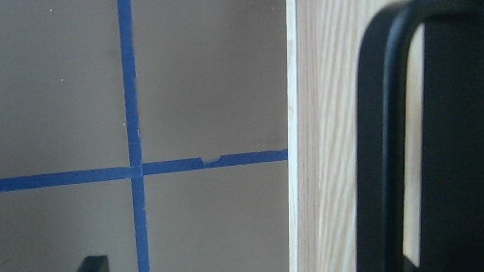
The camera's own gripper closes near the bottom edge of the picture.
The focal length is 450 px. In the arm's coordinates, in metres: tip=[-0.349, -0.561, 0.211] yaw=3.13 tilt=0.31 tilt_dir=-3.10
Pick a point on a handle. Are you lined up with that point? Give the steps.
Handle: pixel (375, 170)
Going straight down, the gripper lands at: (150, 162)
Error right in the picture: about 0.026 m
Error up in the picture: about 0.040 m
Picture right, in the arm's axes = (cos(yaw), sin(yaw)) = (cos(3.13), sin(3.13)) = (-1.000, 0.012)
Picture up, in the arm's axes = (-sin(yaw), cos(yaw)) = (-0.012, -1.000)
Move = error right * picture right + error up * picture up = 0.026 * (-1.000, 0.012) + 0.040 * (-0.012, -1.000) = (-0.026, -0.040) m
Target = tip + move = (-0.349, -0.561) + (-0.026, -0.040) = (-0.375, -0.601) m
Length of the move = sqrt((-0.026)^2 + (-0.040)^2) = 0.048 m
Lined up (within 0.02 m)? 0.048 >= 0.02, so no
